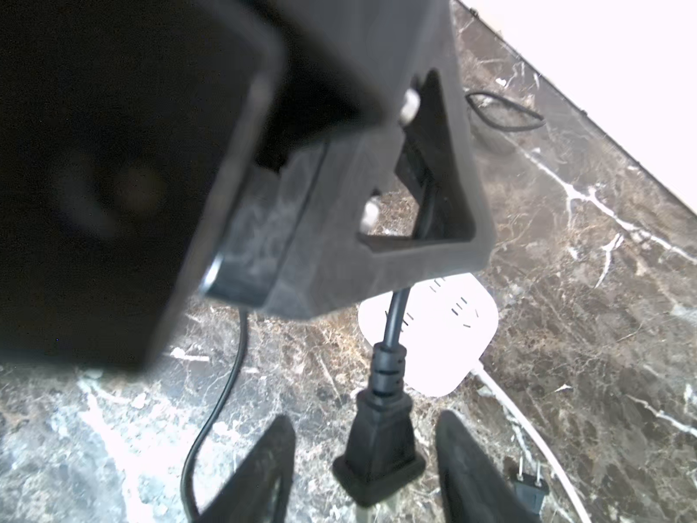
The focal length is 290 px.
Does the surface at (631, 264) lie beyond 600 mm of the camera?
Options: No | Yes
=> No
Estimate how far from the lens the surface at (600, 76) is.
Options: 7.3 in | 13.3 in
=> 13.3 in
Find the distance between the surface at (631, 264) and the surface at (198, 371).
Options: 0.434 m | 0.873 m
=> 0.434 m
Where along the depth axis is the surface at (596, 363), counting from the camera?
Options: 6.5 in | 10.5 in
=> 10.5 in
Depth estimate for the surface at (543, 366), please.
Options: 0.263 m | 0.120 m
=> 0.263 m
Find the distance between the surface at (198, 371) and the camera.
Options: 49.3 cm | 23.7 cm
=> 23.7 cm
